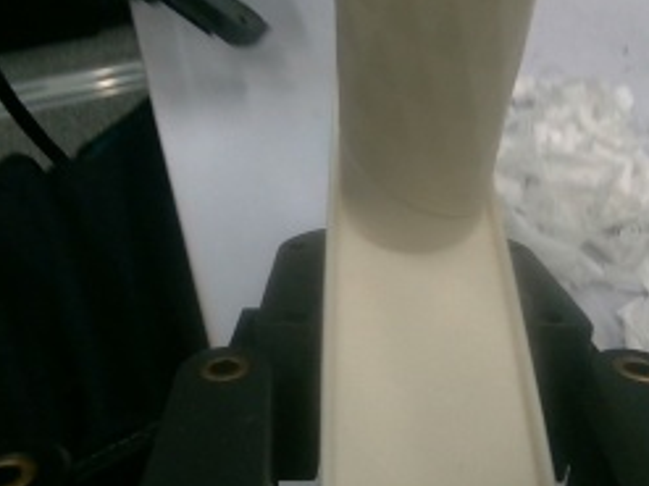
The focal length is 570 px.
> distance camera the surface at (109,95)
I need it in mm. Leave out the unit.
1336
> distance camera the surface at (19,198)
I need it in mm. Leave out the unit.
308
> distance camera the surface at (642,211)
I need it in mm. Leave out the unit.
216
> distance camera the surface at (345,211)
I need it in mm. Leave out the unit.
94
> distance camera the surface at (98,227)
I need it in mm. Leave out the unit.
295
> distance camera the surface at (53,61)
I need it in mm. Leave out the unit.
1400
